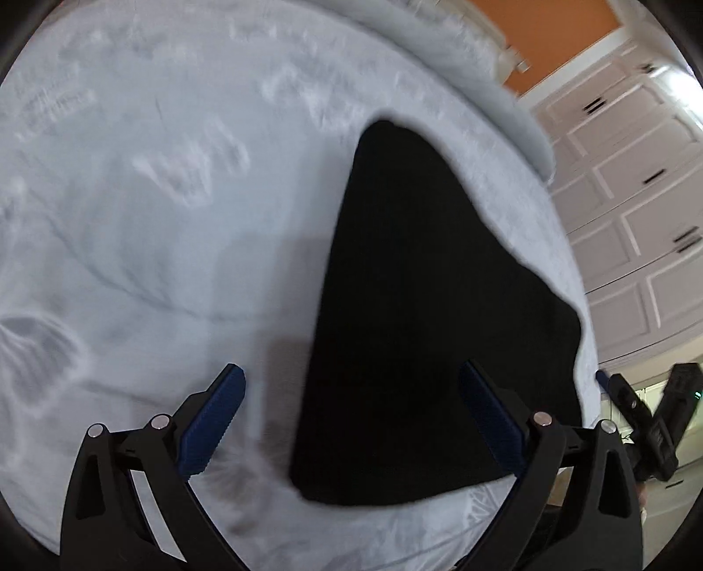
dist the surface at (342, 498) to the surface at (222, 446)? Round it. ~7 cm.
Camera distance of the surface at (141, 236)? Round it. ~11 cm.
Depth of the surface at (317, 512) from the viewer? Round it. ~10 cm.
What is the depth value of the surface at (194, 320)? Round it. ~11 cm.
